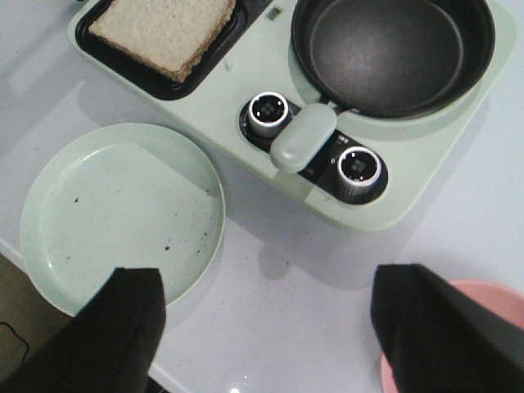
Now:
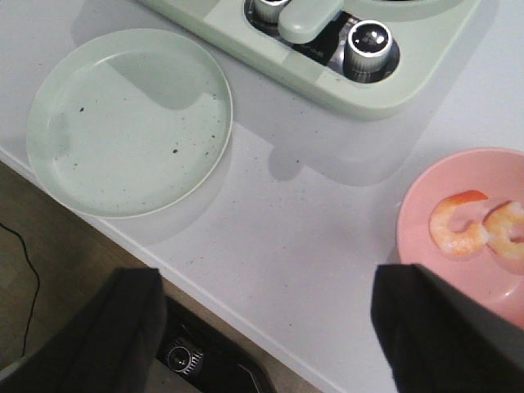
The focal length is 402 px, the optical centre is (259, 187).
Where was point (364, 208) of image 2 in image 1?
[350, 314]
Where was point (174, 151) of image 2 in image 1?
[166, 248]
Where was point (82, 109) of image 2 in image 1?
[76, 200]
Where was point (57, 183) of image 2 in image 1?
[50, 279]
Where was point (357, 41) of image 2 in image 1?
[346, 168]
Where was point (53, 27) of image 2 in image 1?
[50, 109]
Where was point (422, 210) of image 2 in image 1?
hidden
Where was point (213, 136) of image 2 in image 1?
[205, 233]
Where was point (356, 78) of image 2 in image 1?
[345, 198]
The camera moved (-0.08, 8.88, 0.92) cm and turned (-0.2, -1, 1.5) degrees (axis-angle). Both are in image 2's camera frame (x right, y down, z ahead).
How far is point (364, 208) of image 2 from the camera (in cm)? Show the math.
In image 1: (350, 314)
Lens distortion: small
Without the rotation = (350, 314) rotated by (0.2, 1, -1.5) degrees = (361, 310)
Disparity in y = 310 - 208 = 102 px
Pixels from centre = 310 - 187 = 123 px
Depth = (focal length * move down - pixels from centre * move ahead) / disparity = (402 * 8.88 - 123 * 0.92) / 102 = (3569.76 - 113.16) / 102 = 3456.6 / 102 = 33.9 cm
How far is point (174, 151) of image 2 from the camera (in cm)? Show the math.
In image 1: (166, 248)
Lens distortion: small
Without the rotation = (166, 248) rotated by (0.2, 1, -1.5) degrees = (175, 249)
Disparity in y = 249 - 151 = 98 px
Pixels from centre = 249 - 187 = 62 px
Depth = (focal length * move down - pixels from centre * move ahead) / disparity = (402 * 8.88 - 62 * 0.92) / 98 = (3569.76 - 57.04) / 98 = 3512.72 / 98 = 35.8 cm
